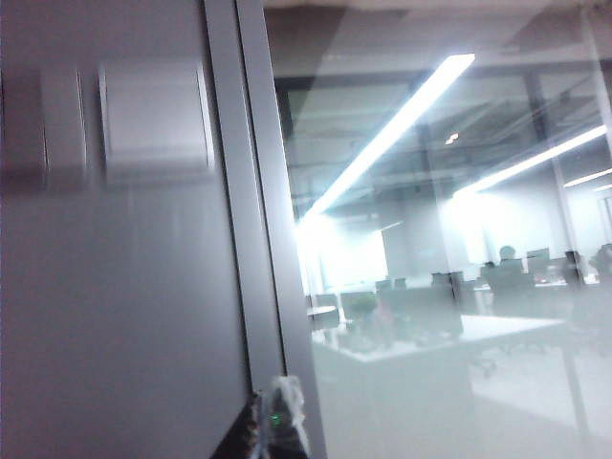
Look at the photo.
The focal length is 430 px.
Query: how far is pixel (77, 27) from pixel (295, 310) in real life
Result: 30.3 centimetres
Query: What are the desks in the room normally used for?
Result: Working at
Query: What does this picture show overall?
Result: A grey wall with plates mounted on it stands beside a glass partition, through which a brightly lit office with desks can be seen.
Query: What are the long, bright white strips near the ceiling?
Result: Ceiling lights
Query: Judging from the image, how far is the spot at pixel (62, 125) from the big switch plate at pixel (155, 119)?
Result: 6.9 centimetres
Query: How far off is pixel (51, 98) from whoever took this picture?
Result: 34.7 centimetres
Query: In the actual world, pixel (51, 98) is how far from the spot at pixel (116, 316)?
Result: 18.1 centimetres
